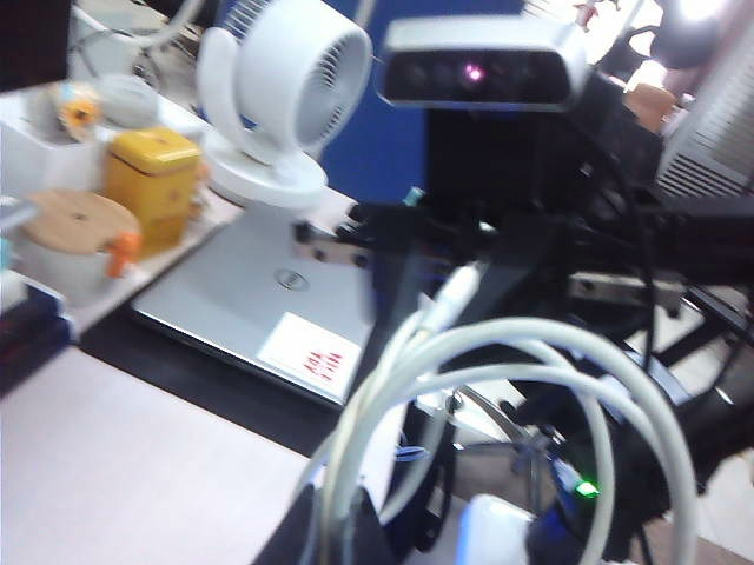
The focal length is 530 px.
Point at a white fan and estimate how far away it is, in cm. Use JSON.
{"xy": [284, 67], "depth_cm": 70.2}
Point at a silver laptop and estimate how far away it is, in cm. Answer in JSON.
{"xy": [289, 314], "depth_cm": 61.3}
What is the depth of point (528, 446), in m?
1.489
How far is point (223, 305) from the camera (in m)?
0.581
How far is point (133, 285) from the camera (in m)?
0.569
